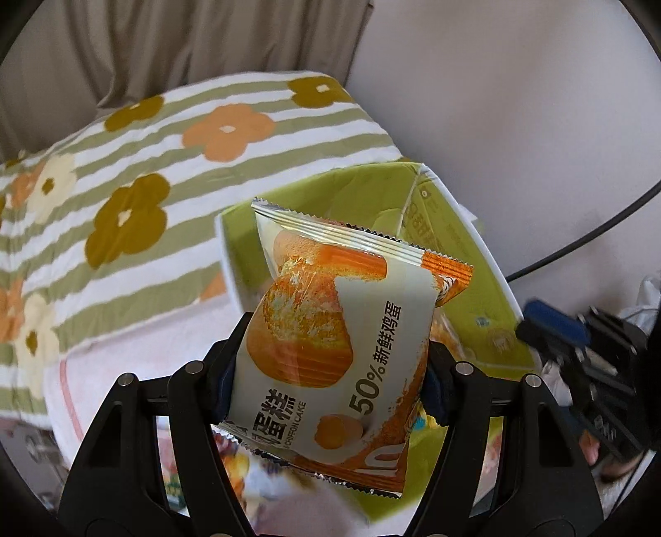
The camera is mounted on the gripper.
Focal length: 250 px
the spot at pixel 486,103 camera depth: 560 millimeters.
Euclidean the spot at pixel 486,103–the spot at pixel 155,292: 999 millimeters.
camera depth of the spot at pixel 476,180: 710 millimeters.
depth to the spot at pixel 155,292: 440 millimeters.
the spot at pixel 521,186 z-depth: 568 millimeters.
the spot at pixel 373,364 distance to camera: 76 millimeters.
the spot at pixel 251,126 camera depth: 705 millimeters.
3D distance between the spot at pixel 373,364 and the spot at pixel 414,79: 1019 millimeters.
